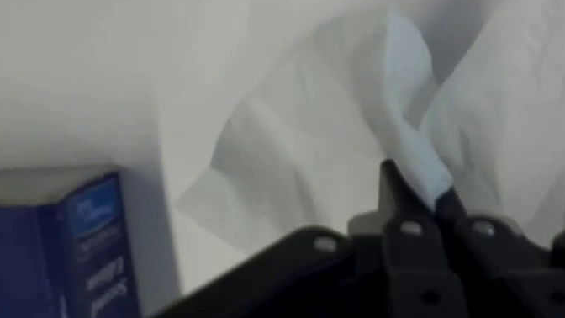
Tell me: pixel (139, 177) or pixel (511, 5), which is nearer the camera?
pixel (511, 5)
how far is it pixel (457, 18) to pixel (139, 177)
11.8 centimeters
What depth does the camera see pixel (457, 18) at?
17.8 centimeters
